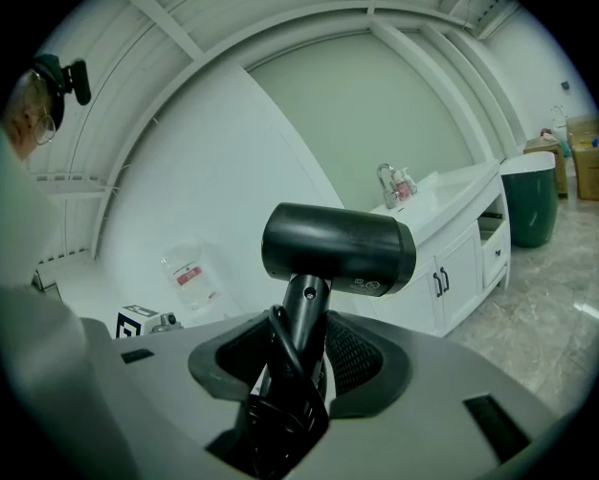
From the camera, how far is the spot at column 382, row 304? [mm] 452
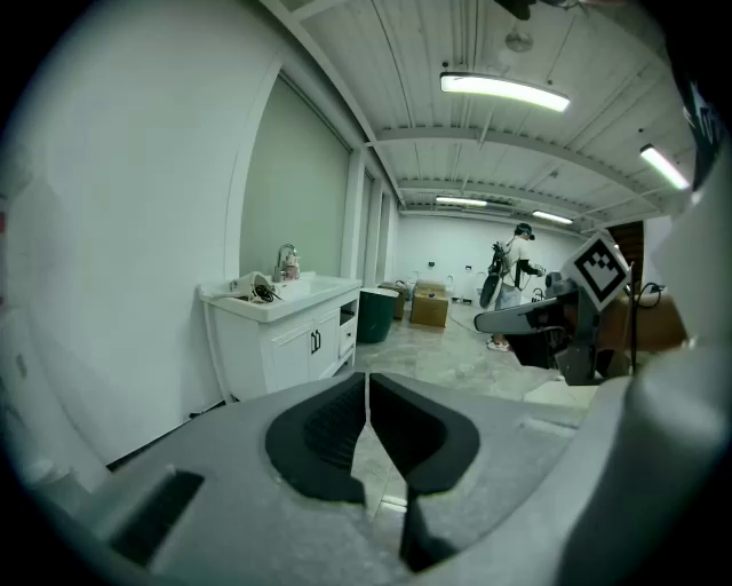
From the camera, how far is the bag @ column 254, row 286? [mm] 603
